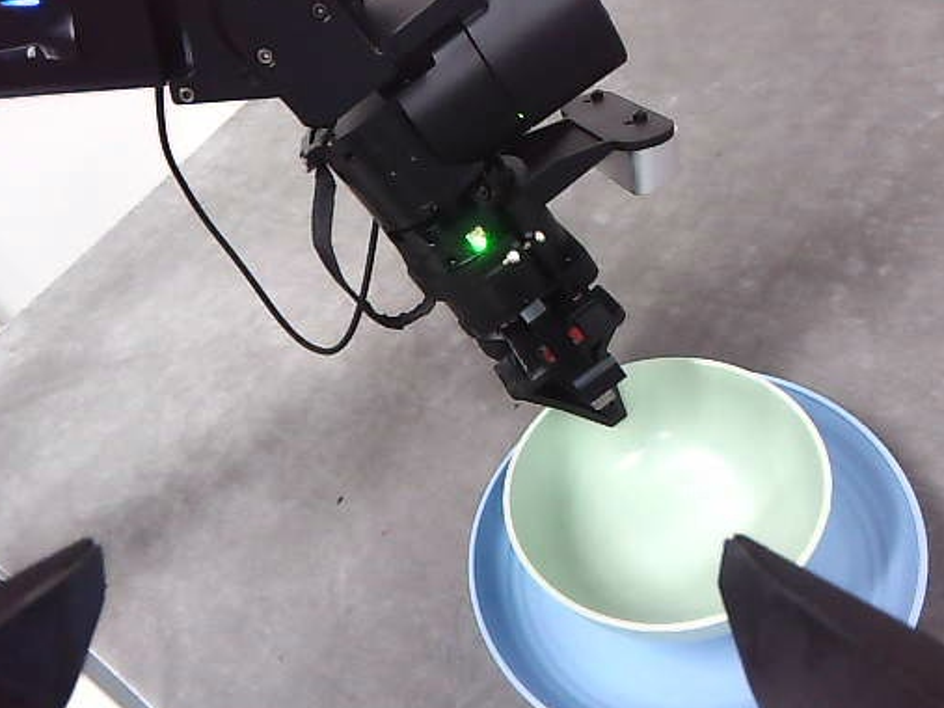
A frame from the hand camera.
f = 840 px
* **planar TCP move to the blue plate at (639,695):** 10 centimeters right; 19 centimeters down
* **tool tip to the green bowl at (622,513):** 32 centimeters
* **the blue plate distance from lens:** 37 centimeters
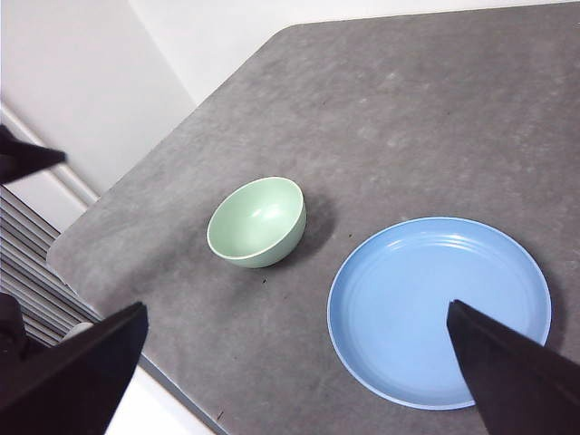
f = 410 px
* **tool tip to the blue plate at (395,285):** 32 centimeters
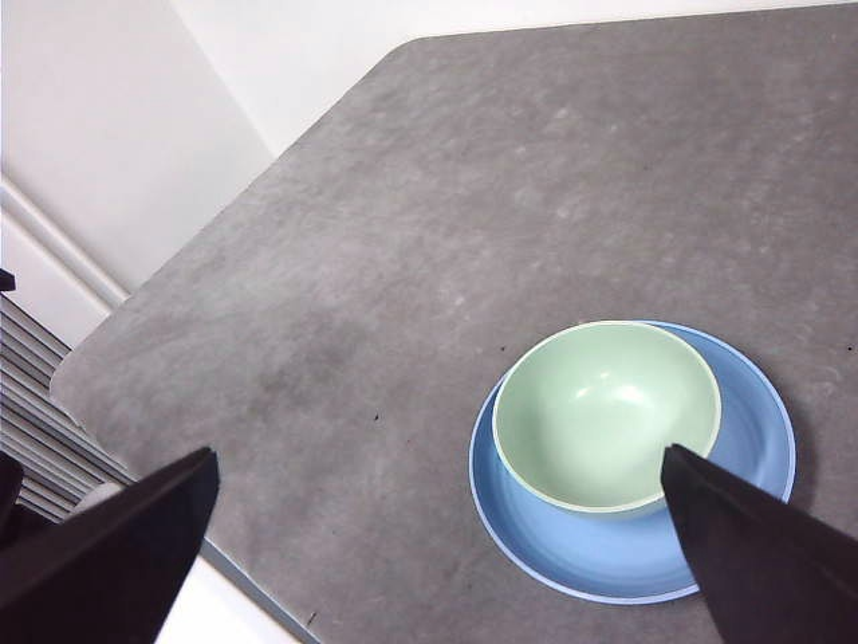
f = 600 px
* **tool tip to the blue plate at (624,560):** 29 centimeters
